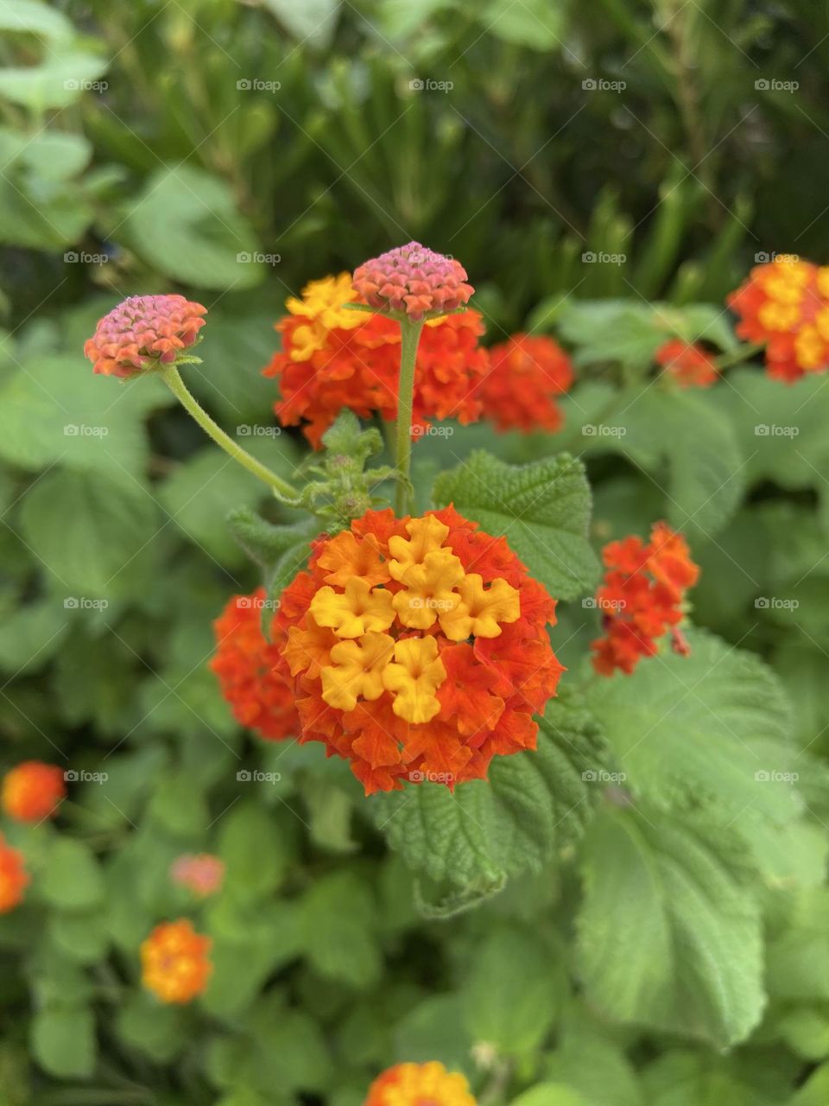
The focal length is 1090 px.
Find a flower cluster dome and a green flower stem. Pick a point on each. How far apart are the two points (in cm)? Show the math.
Flower cluster dome: pixel (417, 648), depth ~ 13.9 cm
Green flower stem: pixel (406, 409), depth ~ 15.8 cm
Gap in the image plane ~ 3.3 cm
Depth gap = 15.8 - 13.9 = 1.9 cm
Total distance = sqrt(gap in the image plane**2 + depth gap**2) = sqrt(3.3**2 + 1.9**2) = 3.8 cm
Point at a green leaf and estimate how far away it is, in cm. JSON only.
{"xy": [667, 928], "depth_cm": 20.6}
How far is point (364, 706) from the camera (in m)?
0.140
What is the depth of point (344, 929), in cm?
27.9
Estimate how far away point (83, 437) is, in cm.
26.6
